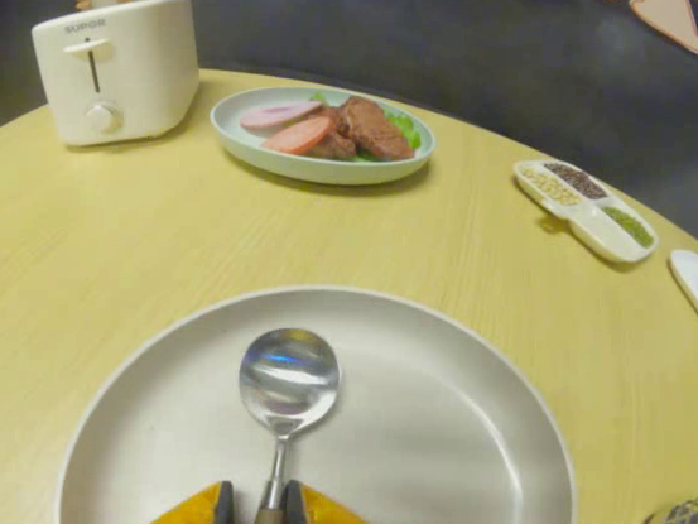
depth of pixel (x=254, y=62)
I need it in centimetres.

About 66.8cm.

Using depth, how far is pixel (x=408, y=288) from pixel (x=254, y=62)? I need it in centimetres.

About 63.2cm.

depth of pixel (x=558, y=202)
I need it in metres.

About 0.377m.

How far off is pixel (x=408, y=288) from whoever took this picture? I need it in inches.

About 10.3in.

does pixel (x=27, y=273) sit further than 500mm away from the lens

No.

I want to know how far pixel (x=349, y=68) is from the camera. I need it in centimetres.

About 63.0cm.

